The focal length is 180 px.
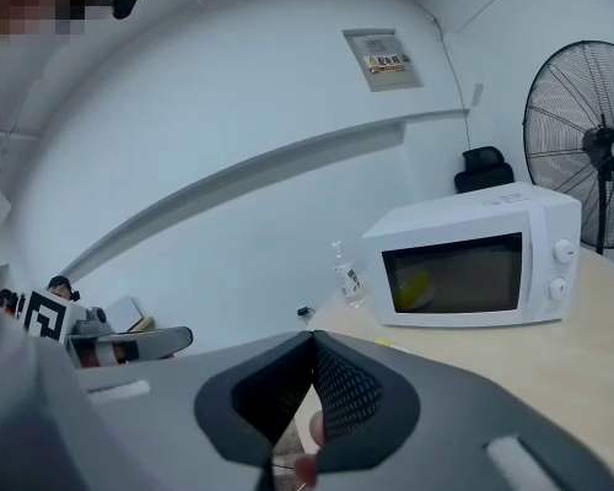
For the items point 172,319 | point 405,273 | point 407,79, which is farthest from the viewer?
point 172,319

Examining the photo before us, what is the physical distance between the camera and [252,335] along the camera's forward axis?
1.383 m

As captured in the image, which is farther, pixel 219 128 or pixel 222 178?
pixel 222 178

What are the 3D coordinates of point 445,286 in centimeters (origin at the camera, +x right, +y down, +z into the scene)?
(28.3, 8.6, 31.9)

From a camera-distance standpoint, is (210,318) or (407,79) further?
(210,318)

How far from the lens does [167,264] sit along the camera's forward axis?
1253 mm

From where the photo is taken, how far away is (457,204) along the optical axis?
1.169 ft

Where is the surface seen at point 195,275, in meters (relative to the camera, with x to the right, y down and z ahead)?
(-0.838, 0.228, 1.277)

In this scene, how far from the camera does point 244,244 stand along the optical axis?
49.19 inches

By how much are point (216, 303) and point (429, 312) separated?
4.601 feet

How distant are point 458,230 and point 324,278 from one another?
43.10 inches

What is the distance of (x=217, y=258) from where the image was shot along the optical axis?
126.0 centimetres

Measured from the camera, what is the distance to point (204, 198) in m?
1.180

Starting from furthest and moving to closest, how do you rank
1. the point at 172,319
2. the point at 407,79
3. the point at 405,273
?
the point at 172,319 > the point at 407,79 > the point at 405,273

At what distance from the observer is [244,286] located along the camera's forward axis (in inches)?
51.36

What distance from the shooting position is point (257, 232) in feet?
4.062

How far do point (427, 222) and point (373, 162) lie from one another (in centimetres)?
104.4

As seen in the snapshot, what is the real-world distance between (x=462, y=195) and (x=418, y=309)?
1.145ft

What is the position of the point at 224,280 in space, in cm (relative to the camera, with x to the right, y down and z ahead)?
(-60.9, 25.7, 129.0)

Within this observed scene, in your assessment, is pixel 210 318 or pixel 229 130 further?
pixel 210 318

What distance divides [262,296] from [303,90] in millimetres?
1413

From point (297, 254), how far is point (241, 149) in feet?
2.511

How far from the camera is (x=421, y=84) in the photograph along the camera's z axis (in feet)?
3.023
